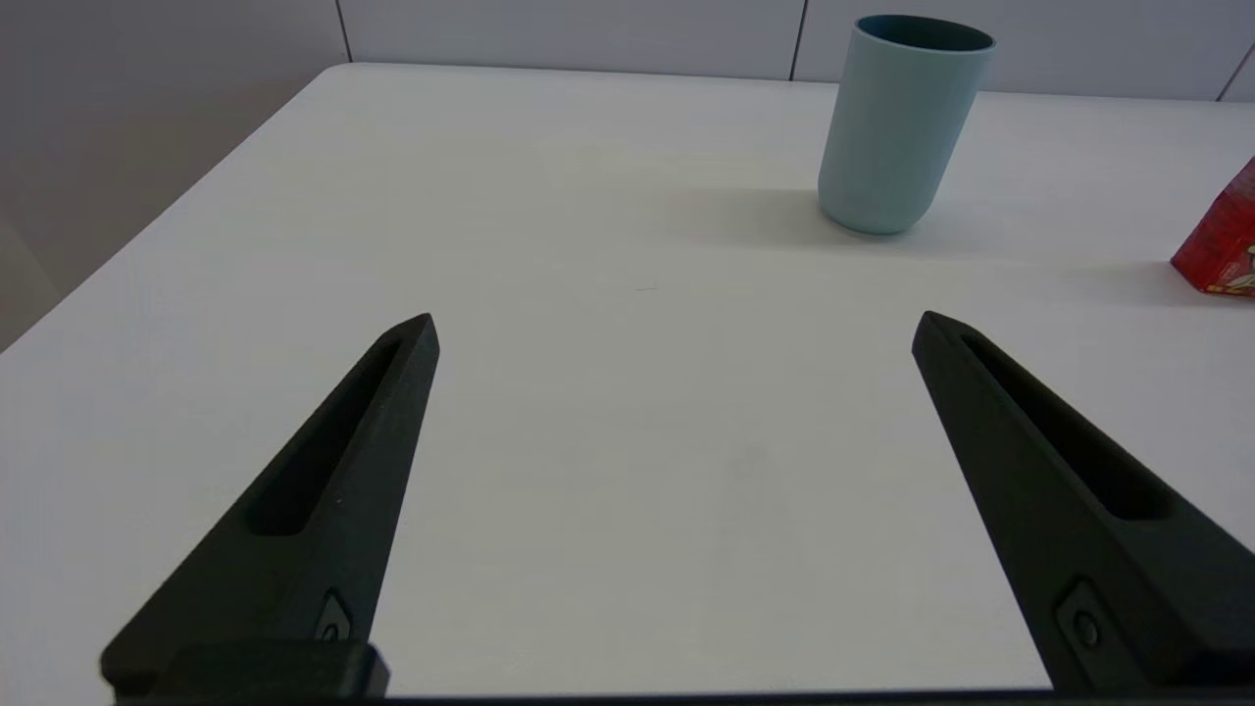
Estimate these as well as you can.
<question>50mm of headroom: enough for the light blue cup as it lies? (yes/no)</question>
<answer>no</answer>
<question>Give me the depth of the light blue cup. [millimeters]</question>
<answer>approximately 306mm</answer>
